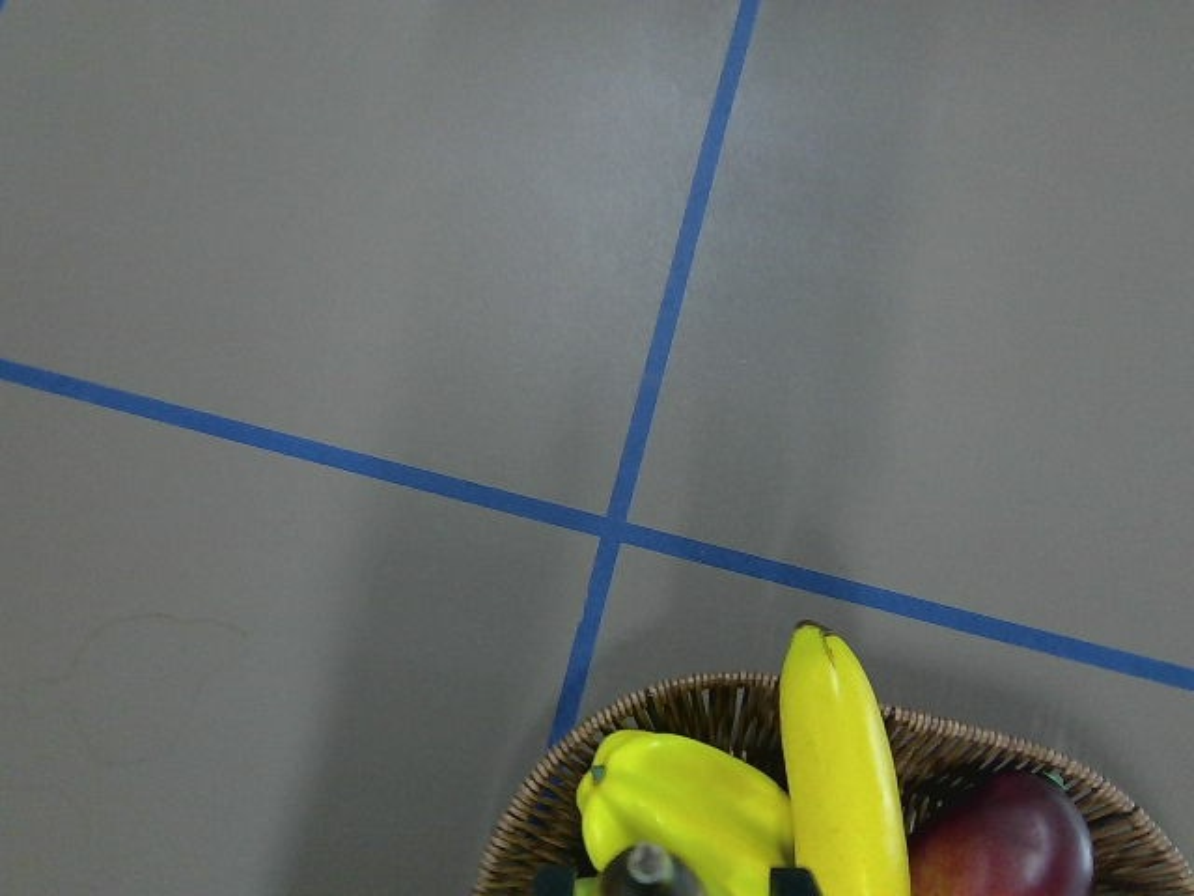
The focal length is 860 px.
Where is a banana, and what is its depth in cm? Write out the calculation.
Position in the image: (847, 820)
Edge pixels: (786, 767), (890, 754)
Size in the image = √((890 - 786)² + (767 - 754)²) = 105 px
Real size ≈ 3.8 cm
Distance from the camera = focal length · real size / size in the image = 860 · 3.8 / 105 = 31.1 cm
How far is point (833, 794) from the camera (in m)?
0.306
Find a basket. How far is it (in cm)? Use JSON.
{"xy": [728, 710], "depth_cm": 37.9}
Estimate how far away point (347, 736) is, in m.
0.401
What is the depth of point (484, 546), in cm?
41.8
